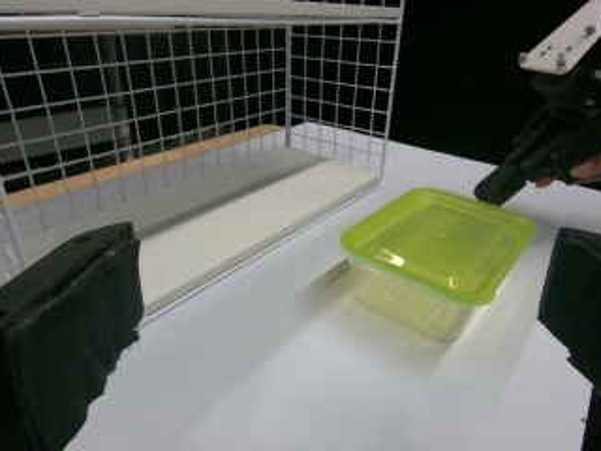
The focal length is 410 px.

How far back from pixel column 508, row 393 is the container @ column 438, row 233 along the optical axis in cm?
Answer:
11.6 centimeters
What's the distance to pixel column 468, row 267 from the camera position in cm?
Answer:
32.7 centimeters
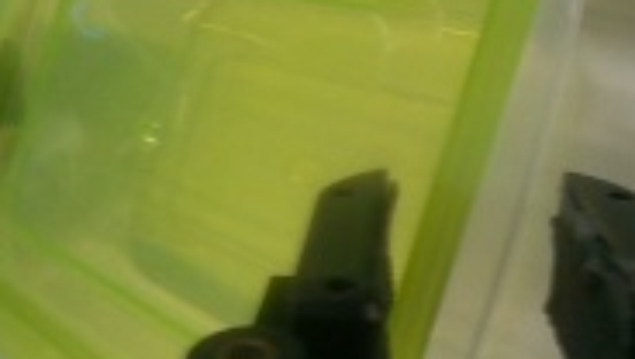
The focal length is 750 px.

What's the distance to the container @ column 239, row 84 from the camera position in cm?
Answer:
17.0 centimeters
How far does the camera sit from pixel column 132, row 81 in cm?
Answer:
18.4 centimeters
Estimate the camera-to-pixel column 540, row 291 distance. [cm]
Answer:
14.0 centimeters
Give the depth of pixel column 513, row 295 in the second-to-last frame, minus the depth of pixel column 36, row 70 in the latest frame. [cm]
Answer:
13.0 centimeters
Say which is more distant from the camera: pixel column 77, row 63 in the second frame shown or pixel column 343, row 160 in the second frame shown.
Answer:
Pixel column 77, row 63 in the second frame shown
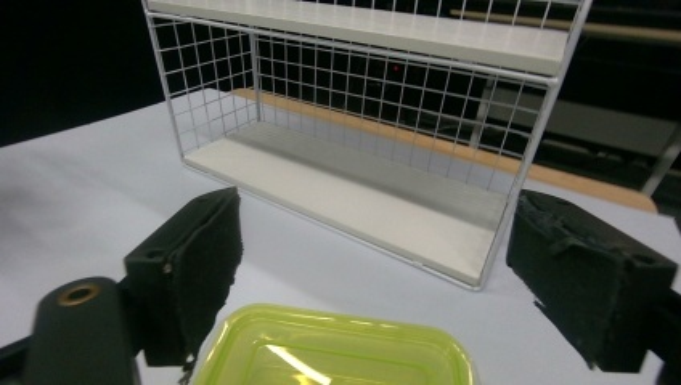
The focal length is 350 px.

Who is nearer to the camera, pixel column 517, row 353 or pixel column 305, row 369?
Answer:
Pixel column 305, row 369
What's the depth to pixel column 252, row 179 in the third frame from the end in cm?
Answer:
48.0 centimeters
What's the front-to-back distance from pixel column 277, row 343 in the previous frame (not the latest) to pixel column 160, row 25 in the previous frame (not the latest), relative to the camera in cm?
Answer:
11.5 centimeters
